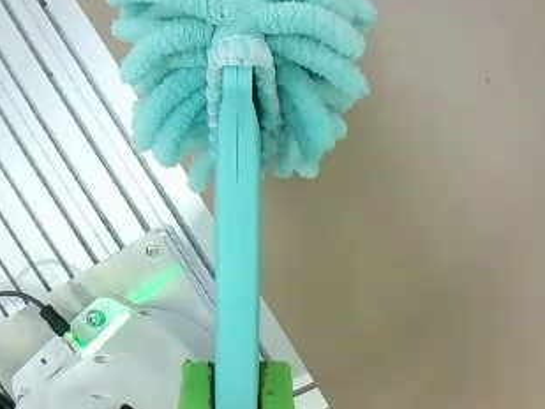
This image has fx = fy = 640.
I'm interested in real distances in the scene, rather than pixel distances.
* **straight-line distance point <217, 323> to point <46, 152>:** 45 centimeters
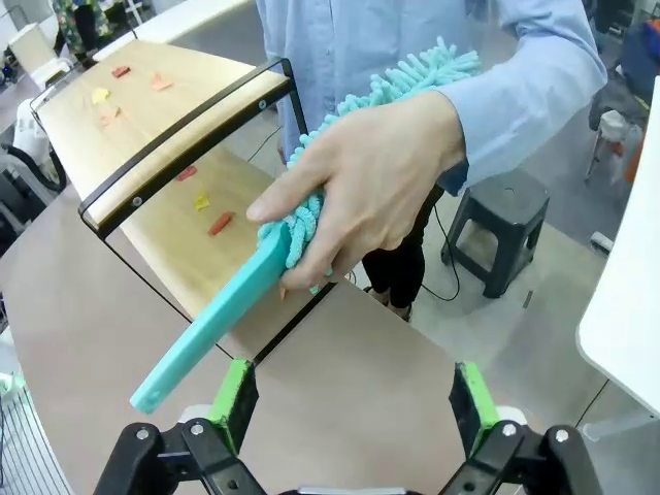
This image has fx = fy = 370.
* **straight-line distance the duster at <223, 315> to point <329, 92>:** 41 centimeters
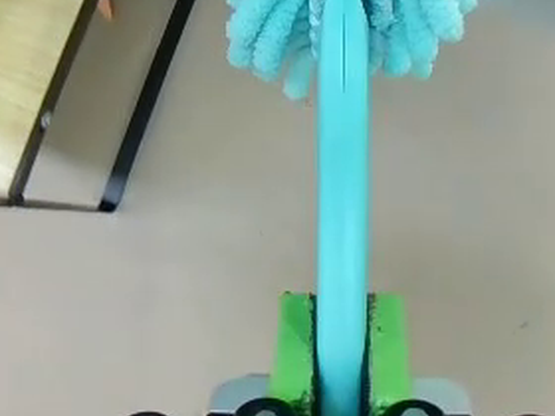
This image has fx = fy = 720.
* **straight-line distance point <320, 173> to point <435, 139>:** 32 centimeters
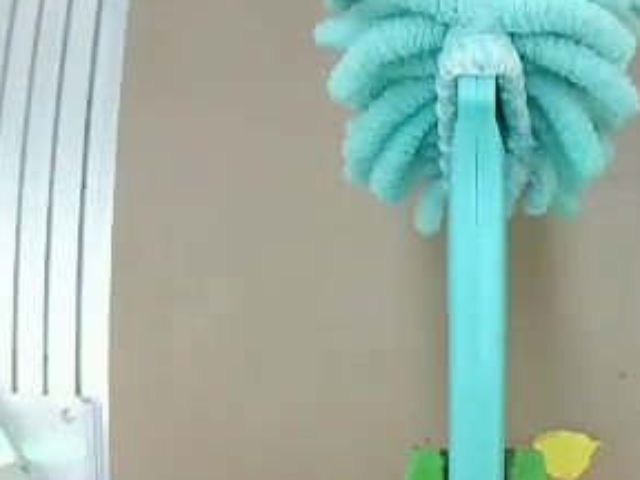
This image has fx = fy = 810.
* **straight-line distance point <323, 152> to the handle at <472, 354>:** 31 centimeters
